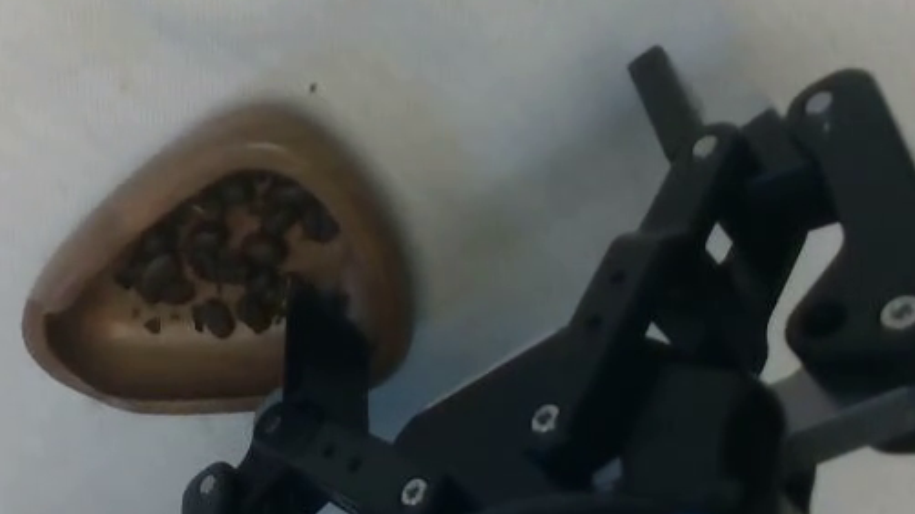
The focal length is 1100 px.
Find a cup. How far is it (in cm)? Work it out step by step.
Pixel: (106, 339)
Endpoints: (25, 310), (395, 223)
Size in pixels = sqrt((395 - 25)^2 + (310 - 223)^2) = 380 px
Actual size: about 9.3 cm
Depth = focal length * actual size / size in pixels = 1100 * 9.3 / 380 = 26.9 cm
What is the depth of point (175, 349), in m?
0.29
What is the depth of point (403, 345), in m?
0.28
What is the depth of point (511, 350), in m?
0.29
